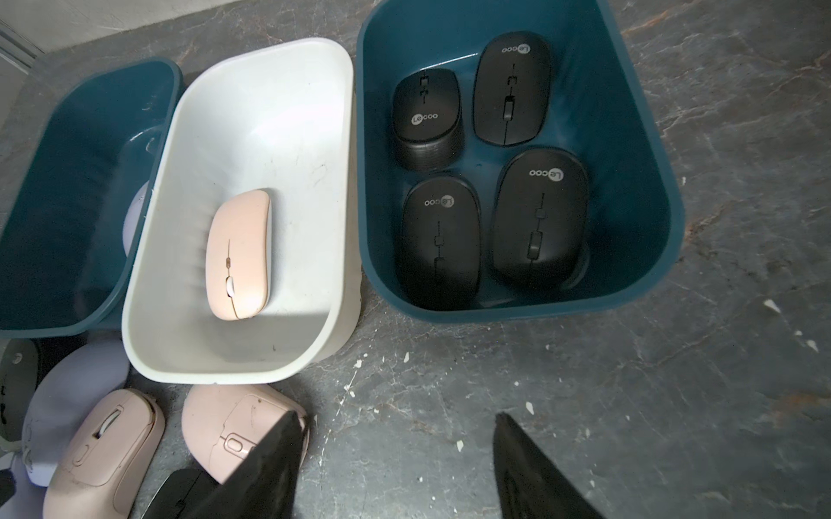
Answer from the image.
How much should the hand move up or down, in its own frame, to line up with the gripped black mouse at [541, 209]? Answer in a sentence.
Move the gripper 1.2 inches up.
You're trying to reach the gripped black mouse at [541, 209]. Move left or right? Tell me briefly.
Going by the photo, right.
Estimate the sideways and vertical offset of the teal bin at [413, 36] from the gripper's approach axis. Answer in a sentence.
You'd move 0.4 inches right and 5.3 inches up.
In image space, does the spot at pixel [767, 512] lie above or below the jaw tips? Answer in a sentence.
In the photo, the spot at pixel [767, 512] is below the jaw tips.
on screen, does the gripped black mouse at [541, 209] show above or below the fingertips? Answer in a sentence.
In the picture, the gripped black mouse at [541, 209] is above the fingertips.
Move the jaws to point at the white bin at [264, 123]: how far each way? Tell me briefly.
About 5.3 inches left and 2.8 inches up.
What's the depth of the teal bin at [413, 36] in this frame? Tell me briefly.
Depth: 9.8 inches.
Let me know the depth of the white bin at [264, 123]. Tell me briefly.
Maybe 11.2 inches.
